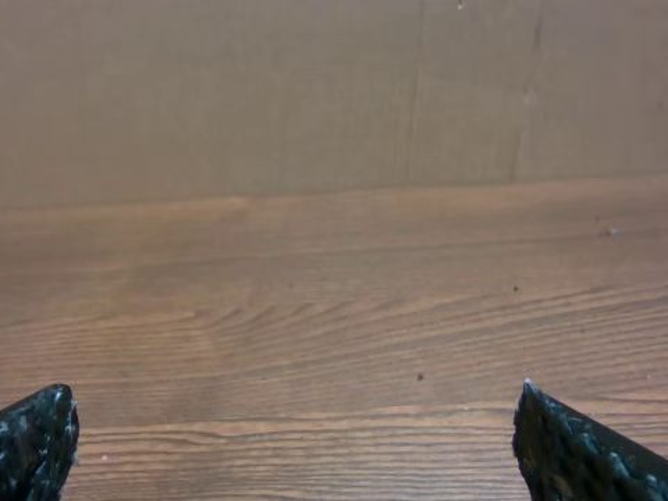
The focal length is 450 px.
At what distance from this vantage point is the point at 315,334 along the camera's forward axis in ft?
1.205

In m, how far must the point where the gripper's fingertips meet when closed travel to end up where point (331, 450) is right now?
0.201

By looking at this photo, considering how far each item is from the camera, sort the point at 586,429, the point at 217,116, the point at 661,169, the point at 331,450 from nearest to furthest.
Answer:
the point at 586,429 → the point at 331,450 → the point at 217,116 → the point at 661,169

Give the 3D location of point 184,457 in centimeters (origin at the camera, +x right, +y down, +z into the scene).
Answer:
(-9.1, 12.6, 26.9)

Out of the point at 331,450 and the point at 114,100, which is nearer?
the point at 331,450

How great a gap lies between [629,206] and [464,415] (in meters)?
0.412

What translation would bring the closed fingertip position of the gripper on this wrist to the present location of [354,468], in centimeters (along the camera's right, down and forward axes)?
(1.9, 9.4, 17.1)

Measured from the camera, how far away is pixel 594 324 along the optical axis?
14.83 inches

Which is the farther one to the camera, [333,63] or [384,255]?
[333,63]

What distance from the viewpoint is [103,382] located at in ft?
1.051

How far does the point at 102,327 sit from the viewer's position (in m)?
0.374

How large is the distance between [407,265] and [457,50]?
0.286 metres

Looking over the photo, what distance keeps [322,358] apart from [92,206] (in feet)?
1.408

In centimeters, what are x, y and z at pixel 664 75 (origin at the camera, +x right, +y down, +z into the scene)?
(41.7, -22.1, 59.9)

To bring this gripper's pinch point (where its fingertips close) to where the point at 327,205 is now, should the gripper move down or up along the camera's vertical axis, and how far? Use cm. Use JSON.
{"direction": "up", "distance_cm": 9.2}

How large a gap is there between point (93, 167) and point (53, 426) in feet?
1.906

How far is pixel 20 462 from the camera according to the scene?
7.3cm

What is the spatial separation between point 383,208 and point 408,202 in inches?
1.49

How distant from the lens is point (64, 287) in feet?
1.399

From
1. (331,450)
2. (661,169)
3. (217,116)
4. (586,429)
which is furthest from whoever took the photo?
(661,169)

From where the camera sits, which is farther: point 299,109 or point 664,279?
point 299,109

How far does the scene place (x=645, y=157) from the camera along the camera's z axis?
0.651 meters

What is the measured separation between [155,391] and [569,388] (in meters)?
0.288

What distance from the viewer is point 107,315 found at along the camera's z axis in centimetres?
38.9

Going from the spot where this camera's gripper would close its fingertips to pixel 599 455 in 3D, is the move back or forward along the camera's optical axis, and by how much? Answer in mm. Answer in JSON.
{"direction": "back", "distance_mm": 22}

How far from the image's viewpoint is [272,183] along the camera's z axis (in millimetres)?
613

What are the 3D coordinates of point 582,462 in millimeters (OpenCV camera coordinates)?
(40, 35, 76)
